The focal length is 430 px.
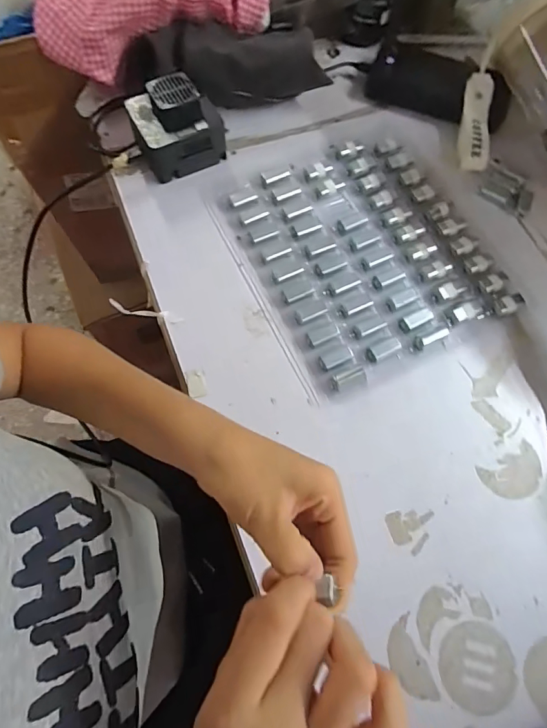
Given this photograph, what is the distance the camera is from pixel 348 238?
1.369ft

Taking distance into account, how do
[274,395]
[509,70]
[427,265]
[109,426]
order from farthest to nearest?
1. [509,70]
2. [427,265]
3. [274,395]
4. [109,426]

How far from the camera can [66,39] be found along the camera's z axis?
42.3cm

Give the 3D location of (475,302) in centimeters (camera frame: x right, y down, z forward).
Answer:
(18.6, -5.7, 39.7)

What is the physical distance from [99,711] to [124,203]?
0.40m

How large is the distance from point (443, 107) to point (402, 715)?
0.54 meters

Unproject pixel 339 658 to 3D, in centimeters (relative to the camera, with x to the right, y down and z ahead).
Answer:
(2.7, 11.9, 17.4)

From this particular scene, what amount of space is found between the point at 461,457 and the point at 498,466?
3.1 cm

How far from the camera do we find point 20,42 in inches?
16.57

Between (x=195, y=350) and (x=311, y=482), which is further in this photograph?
(x=195, y=350)

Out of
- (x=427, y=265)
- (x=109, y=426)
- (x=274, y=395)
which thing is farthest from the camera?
(x=427, y=265)

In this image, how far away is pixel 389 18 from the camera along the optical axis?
52.4cm

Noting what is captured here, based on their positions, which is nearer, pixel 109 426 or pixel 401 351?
pixel 109 426

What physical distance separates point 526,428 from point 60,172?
0.60m

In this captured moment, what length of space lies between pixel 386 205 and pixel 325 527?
0.33m

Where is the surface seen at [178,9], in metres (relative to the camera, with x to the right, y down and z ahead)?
(-0.092, -0.343, 0.417)

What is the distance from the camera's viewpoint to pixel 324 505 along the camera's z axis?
0.23 metres

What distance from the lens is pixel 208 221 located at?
0.42 metres

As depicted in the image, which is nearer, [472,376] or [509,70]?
[472,376]

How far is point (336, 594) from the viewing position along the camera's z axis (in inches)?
8.44

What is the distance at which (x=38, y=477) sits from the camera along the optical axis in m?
0.25

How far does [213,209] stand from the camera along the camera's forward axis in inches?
16.82

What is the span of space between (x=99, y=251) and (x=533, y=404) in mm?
638
